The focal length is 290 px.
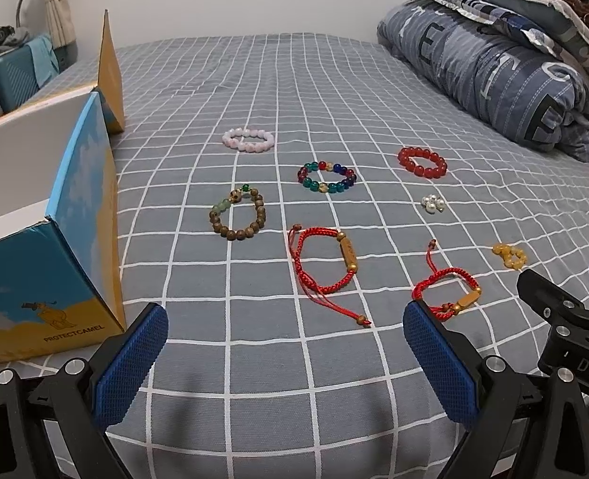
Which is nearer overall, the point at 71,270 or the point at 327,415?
the point at 71,270

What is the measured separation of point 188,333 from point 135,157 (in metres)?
0.285

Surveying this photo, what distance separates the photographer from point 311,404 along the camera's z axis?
0.492 feet

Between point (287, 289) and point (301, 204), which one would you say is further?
point (301, 204)

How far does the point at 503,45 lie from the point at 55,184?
0.874 m

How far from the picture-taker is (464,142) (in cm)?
45.3

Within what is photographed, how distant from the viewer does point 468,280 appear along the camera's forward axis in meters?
0.223

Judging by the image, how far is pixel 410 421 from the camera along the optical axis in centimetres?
14.2

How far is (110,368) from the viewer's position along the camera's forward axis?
0.065 metres

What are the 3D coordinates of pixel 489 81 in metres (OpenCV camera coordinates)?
(0.479, -0.373, 0.509)

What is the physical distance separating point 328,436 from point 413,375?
0.067 metres

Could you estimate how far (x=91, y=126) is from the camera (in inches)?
7.81

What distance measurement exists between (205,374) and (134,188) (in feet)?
0.766

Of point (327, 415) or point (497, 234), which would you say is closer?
point (327, 415)

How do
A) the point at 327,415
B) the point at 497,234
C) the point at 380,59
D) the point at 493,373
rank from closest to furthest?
the point at 493,373 < the point at 327,415 < the point at 497,234 < the point at 380,59

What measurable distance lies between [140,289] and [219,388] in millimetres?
106

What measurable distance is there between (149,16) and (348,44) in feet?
2.835

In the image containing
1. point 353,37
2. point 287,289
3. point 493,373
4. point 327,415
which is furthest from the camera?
point 353,37

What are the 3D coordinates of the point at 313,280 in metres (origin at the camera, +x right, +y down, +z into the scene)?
(0.015, 0.031, 0.217)

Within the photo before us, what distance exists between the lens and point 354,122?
47.9cm

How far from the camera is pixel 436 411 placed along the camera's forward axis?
0.474 ft

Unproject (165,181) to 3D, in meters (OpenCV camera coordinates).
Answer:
(-0.147, -0.065, 0.303)

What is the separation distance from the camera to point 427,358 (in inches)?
3.52
